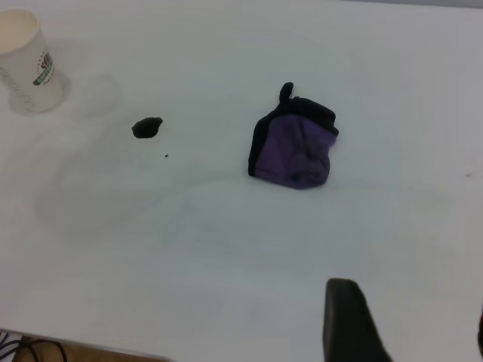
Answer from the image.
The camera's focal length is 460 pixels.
Prompt: How wide should I open the fingers to get around the rag?
Response: approx. 10.1 centimetres

Prompt: Please check if the stain's width goes beyond 5.9 centimetres. Reply YES or NO.
Response: NO

Prompt: Between the rag seen at (293, 147) and the stain seen at (146, 127), what's the distance?
Response: approx. 20.1 centimetres

